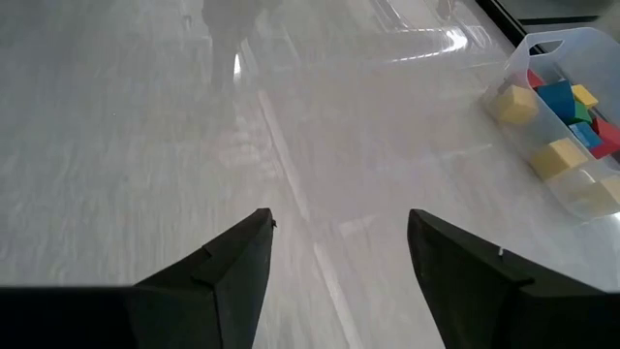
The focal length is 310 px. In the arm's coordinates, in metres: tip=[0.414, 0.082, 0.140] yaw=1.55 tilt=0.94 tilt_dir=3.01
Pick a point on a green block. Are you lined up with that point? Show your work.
Green block: pixel (582, 116)
Where the gripper would land, going straight down: (293, 304)
Gap right in the image ≈ 0.317 m
Gap up in the image ≈ 0.200 m
Image right, in the arm's axes = (cos(yaw), sin(yaw)) = (cos(1.55), sin(1.55)) = (0.021, 1.000)
Image up, in the arm's axes = (-sin(yaw), cos(yaw)) = (-1.000, 0.021)
Move = gap right × image right + gap up × image up = 0.317 × (0.021, 1.000) + 0.200 × (-1.000, 0.021) = (-0.193, 0.321) m
Goal = tip + move = (0.414, 0.082) + (-0.193, 0.321) = (0.221, 0.403) m
Length of the move = √((-0.193)² + 0.321²) = 0.375 m
Lined up (within 0.02 m)? 0.375 ≥ 0.02, so no
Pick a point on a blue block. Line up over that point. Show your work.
Blue block: pixel (556, 92)
Where the gripper would land, going straight down: (293, 304)
Gap right in the image ≈ 0.282 m
Gap up in the image ≈ 0.220 m
Image right, in the arm's axes = (cos(yaw), sin(yaw)) = (cos(1.55), sin(1.55)) = (0.021, 1.000)
Image up, in the arm's axes = (-sin(yaw), cos(yaw)) = (-1.000, 0.021)
Move = gap right × image right + gap up × image up = 0.282 × (0.021, 1.000) + 0.220 × (-1.000, 0.021) = (-0.214, 0.287) m
Goal = tip + move = (0.414, 0.082) + (-0.214, 0.287) = (0.200, 0.369) m
Length of the move = √((-0.214)² + 0.287²) = 0.358 m
Lined up to begin with (within 0.02 m)? 0.358 ≥ 0.02, so no
